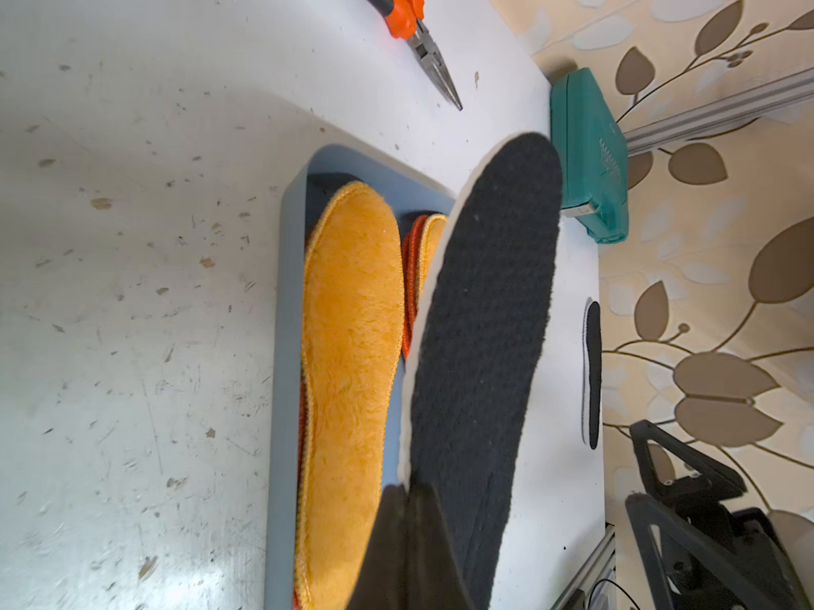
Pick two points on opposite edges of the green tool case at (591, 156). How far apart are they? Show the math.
Real span ≈ 26.7 cm
Opposite edges: (578, 70), (604, 242)
Span in the image = √((604 − 578)² + (242 − 70)²) = 174 px
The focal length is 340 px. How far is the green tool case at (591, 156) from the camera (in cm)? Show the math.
Depth = focal length × real span / span in the image = 340 × 26.7 / 174 = 52.2 cm
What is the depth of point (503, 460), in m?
0.150
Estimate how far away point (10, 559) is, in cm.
12.5
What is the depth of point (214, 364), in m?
0.176
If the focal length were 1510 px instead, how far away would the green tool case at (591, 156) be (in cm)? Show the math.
Depth = focal length × real span / span in the image = 1510 × 26.7 / 174 = 231.7 cm
